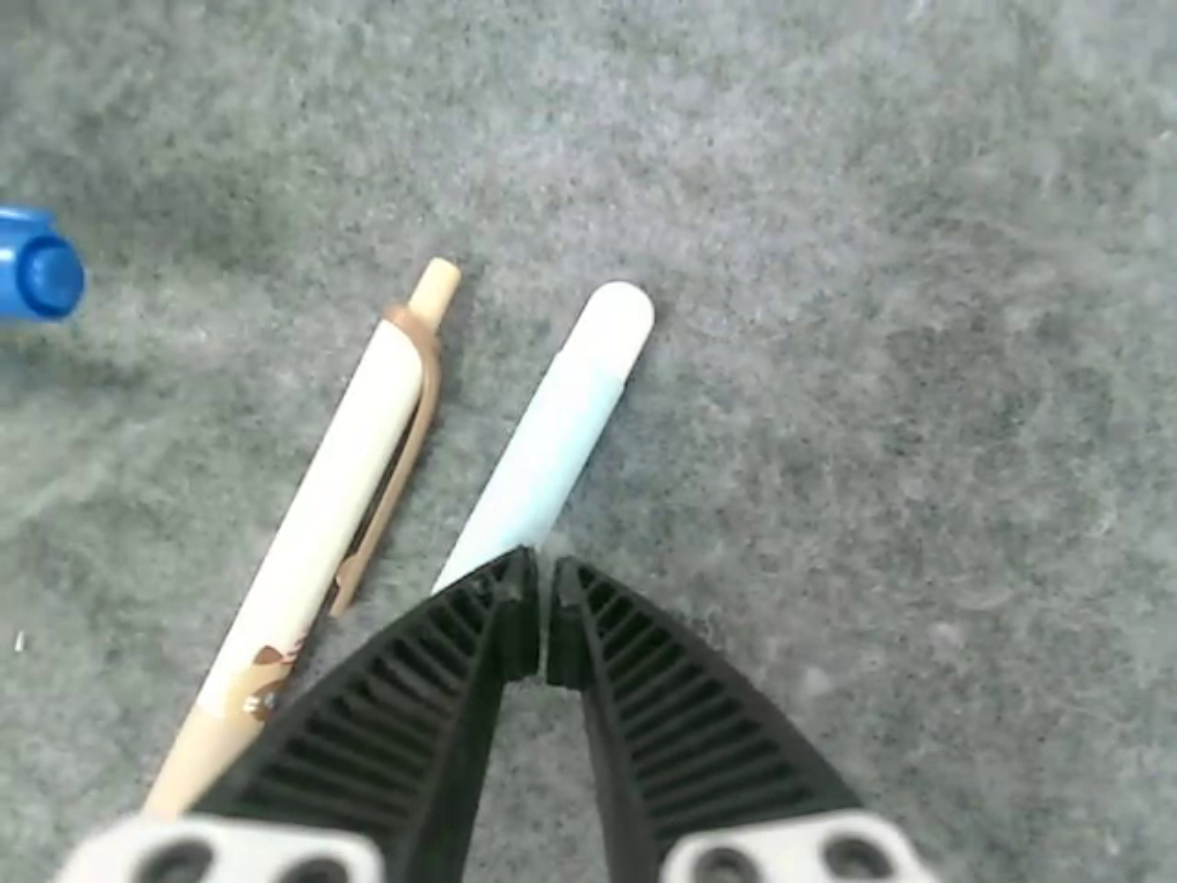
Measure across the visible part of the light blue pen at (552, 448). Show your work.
Physical size ≈ 1.2 cm
Edges: (515, 428), (583, 465)
Apparent size = √((583 - 515)² + (465 - 428)²) = 77 px
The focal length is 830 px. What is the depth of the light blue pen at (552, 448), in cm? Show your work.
Distance from the camera = focal length × physical size / apparent size = 830 × 1.2 / 77 = 12.9 cm
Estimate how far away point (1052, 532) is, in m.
0.137
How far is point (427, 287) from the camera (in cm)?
13.5
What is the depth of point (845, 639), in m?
0.134
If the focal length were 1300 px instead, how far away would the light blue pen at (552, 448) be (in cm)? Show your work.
Distance from the camera = focal length × physical size / apparent size = 1300 × 1.2 / 77 = 20.3 cm
